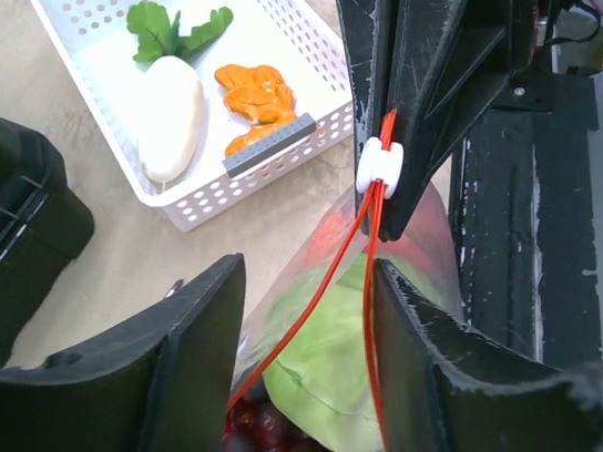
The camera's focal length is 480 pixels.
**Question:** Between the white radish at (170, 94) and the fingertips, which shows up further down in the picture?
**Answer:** the fingertips

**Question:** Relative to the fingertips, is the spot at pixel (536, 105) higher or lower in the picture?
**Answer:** higher

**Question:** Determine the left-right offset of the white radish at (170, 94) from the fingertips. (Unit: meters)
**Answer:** 0.139 m to the left

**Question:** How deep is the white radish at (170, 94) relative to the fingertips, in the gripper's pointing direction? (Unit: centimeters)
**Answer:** 27.1 cm

